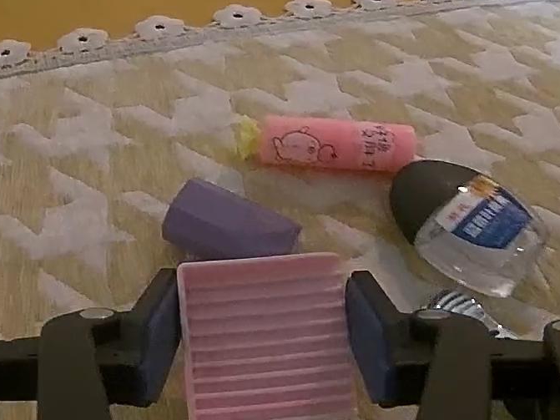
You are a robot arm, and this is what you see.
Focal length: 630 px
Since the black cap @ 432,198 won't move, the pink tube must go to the right in the image to meet it.
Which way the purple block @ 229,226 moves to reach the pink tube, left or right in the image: right.
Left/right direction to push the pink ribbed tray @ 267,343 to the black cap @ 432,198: right.
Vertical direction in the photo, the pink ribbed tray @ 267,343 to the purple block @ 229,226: up.
